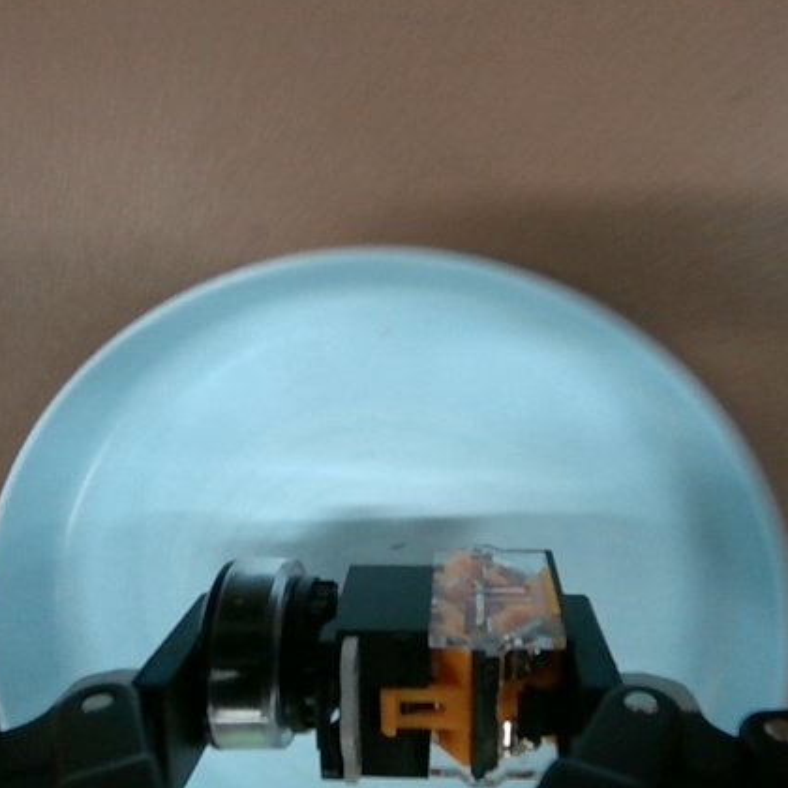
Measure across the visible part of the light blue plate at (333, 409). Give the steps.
Actual size ~ 16.7 cm
Opposite edges: (7, 485), (766, 489)
Apparent size = sqrt((766 - 7)**2 + (489 - 485)**2) = 759 px
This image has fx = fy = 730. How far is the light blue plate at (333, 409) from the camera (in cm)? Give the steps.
Distance from the camera = focal length * actual size / apparent size = 730 * 16.7 / 759 = 16.1 cm
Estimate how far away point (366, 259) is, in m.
0.152
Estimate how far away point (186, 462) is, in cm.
16.9
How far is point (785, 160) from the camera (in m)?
0.161
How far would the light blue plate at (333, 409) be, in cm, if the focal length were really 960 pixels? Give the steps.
Distance from the camera = focal length * actual size / apparent size = 960 * 16.7 / 759 = 21.1 cm
